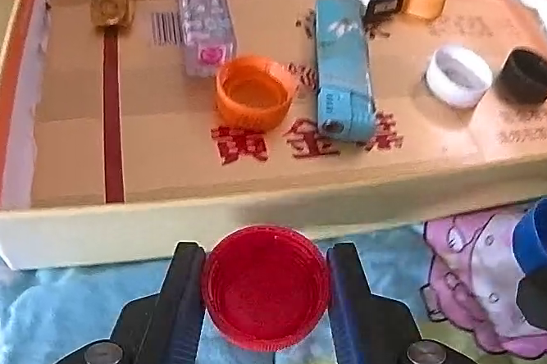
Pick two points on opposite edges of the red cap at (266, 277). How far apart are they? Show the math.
Real span ≈ 3.1 cm
Opposite edges: (266, 225), (266, 352)
Span in the image = 352 − 225 = 127 px
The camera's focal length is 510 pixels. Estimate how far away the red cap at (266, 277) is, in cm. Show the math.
Depth = focal length × real span ÷ span in the image = 510 × 3.1 ÷ 127 = 12.4 cm
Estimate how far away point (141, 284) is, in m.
0.145
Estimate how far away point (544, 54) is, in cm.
26.6
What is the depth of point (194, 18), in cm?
20.2
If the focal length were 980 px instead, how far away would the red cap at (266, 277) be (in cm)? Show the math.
Depth = focal length × real span ÷ span in the image = 980 × 3.1 ÷ 127 = 23.9 cm
